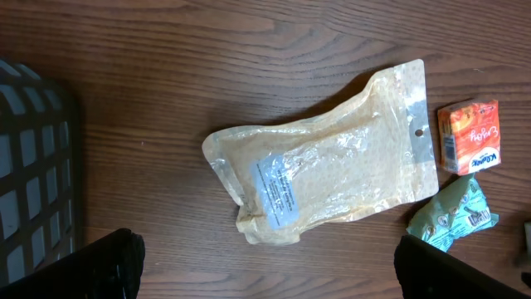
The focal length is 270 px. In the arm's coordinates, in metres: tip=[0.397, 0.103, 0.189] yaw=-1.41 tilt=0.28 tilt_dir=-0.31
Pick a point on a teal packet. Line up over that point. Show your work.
Teal packet: at (456, 215)
Spot straight below the gripper: (243, 149)
Gap right in the picture ≈ 0.236 m
Gap up in the picture ≈ -0.079 m
Picture right, in the arm's axes = (cos(yaw), sin(yaw)) = (cos(-1.41), sin(-1.41)) = (0.160, -0.987)
Picture up, in the arm's axes = (-sin(yaw), cos(yaw)) = (0.987, 0.160)
Move = gap right × picture right + gap up × picture up = 0.236 × (0.160, -0.987) + (-0.079) × (0.987, 0.160) = (-0.040, -0.246) m
Goal = tip + move = (0.397, 0.103) + (-0.040, -0.246) = (0.357, -0.143) m
Distance to move = √((-0.040)² + (-0.246)²) = 0.249 m
Lined up already (within 0.02 m)? 0.249 ≥ 0.02, so no
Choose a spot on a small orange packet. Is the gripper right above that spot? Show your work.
Small orange packet: at (469, 120)
Spot straight below the gripper: (243, 149)
Gap right in the picture ≈ 0.237 m
Gap up in the picture ≈ 0.026 m
Picture right, in the arm's axes = (cos(yaw), sin(yaw)) = (cos(-1.41), sin(-1.41)) = (0.160, -0.987)
Picture up, in the arm's axes = (-sin(yaw), cos(yaw)) = (0.987, 0.160)
Move = gap right × picture right + gap up × picture up = 0.237 × (0.160, -0.987) + 0.026 × (0.987, 0.160) = (0.064, -0.230) m
Goal = tip + move = (0.397, 0.103) + (0.064, -0.230) = (0.461, -0.127) m
Distance to move = √(0.064² + (-0.230)²) = 0.239 m
Lined up (within 0.02 m)? 0.239 ≥ 0.02, so no
